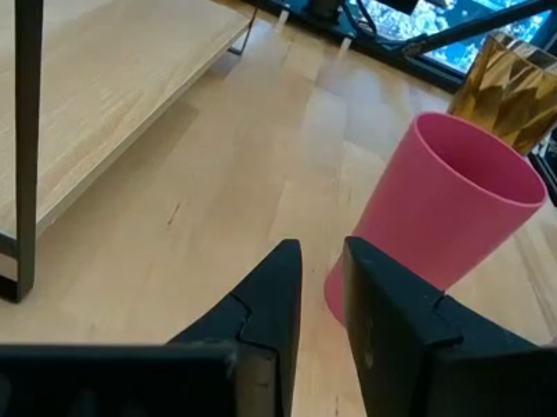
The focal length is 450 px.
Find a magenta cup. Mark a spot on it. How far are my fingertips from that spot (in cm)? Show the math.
Where the fingertips would meet: pixel (321, 262), depth ~ 11.0 cm
Magenta cup: pixel (459, 194), depth ~ 20.5 cm
Ahead = object depth - fingertip depth = 20.5 - 11.0 = 9.5 cm
Right of the fingertips ~ 7.2 cm
Down from the fingertips ~ -1.5 cm
Distance = sqrt(ahead**2 + right**2 + down**2) = sqrt(9.5**2 + 7.2**2 + (-1.5)**2) = 12.0 cm
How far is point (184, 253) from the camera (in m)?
0.29
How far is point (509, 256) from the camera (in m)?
0.43
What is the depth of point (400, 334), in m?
0.07
